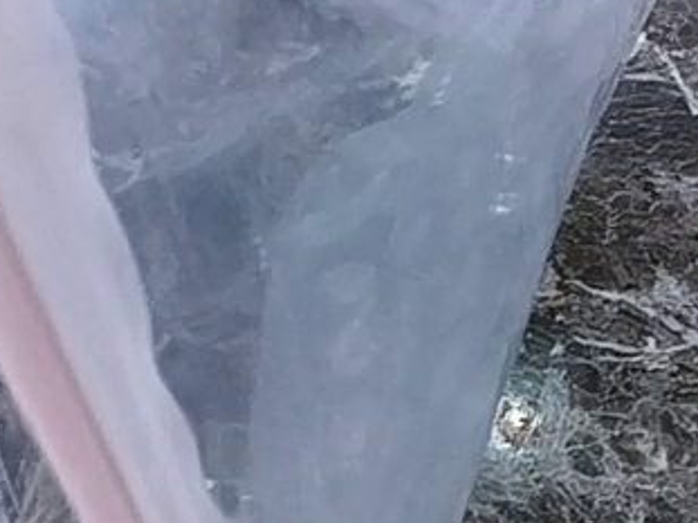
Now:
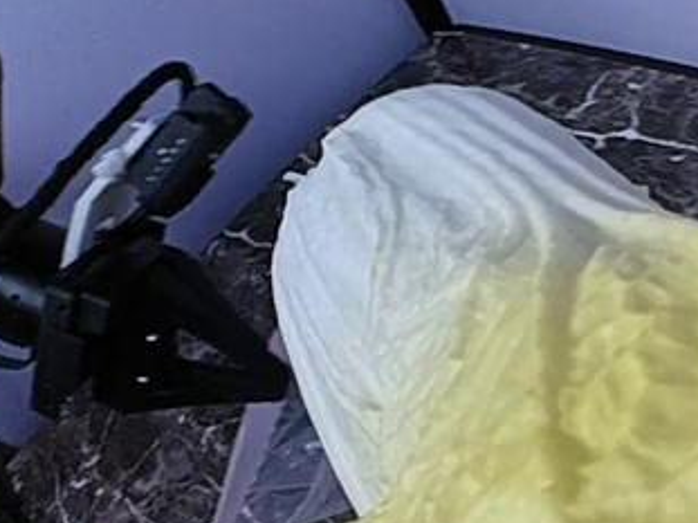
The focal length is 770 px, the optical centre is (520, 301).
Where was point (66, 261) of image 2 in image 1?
out of view
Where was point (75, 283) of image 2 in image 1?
out of view
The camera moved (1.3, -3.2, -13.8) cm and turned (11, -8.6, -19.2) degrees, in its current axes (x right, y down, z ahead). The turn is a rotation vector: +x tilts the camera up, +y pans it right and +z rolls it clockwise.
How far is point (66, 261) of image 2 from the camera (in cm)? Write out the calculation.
In image 1: out of view, so can't triangulate
Depth ≈ 27.5 cm
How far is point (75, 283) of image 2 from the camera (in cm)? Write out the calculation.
In image 1: out of view, so can't triangulate
Depth ≈ 26.2 cm
